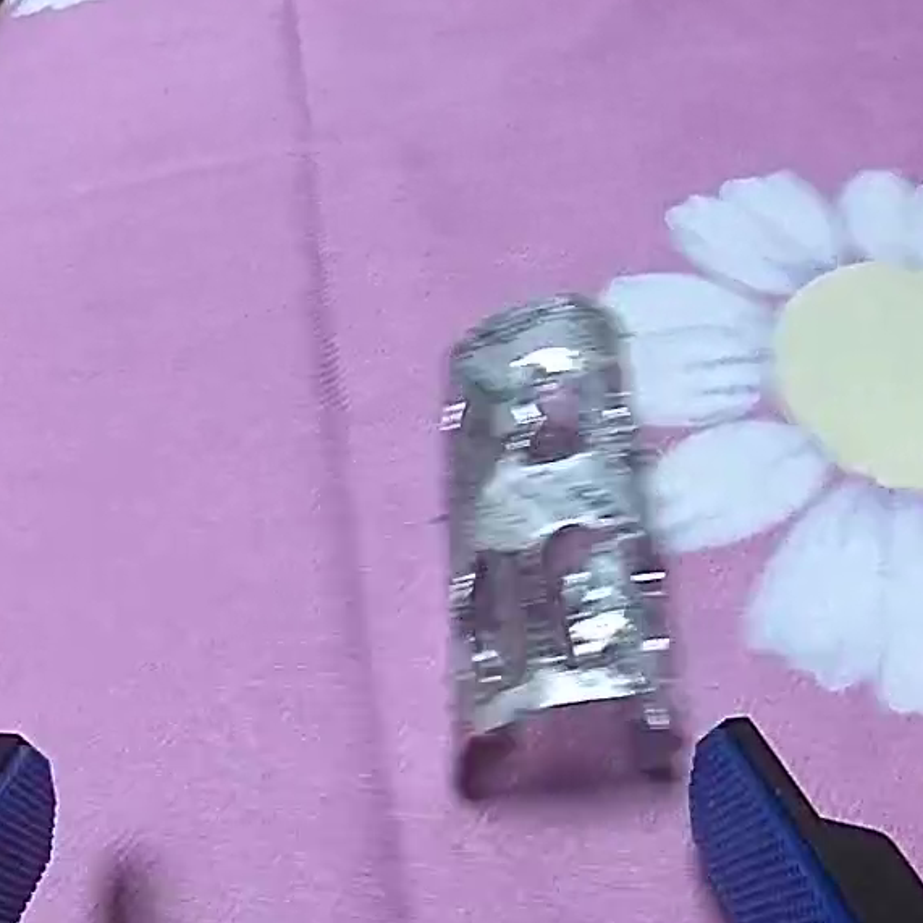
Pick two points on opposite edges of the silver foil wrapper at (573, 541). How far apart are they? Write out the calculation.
Real size: about 2.8 cm
Edge pixels: (450, 550), (652, 536)
Size in pixels = sqrt((652 - 450)^2 + (550 - 536)^2) = 202 px
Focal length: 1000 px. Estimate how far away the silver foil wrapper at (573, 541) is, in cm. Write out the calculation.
Distance = focal length * real size / size in pixels = 1000 * 2.8 / 202 = 13.9 cm
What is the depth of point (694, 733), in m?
0.135
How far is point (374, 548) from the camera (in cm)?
16.5
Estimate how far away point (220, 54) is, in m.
0.304
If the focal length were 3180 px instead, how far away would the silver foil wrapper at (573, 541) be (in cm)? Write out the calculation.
Distance = focal length * real size / size in pixels = 3180 * 2.8 / 202 = 44.1 cm
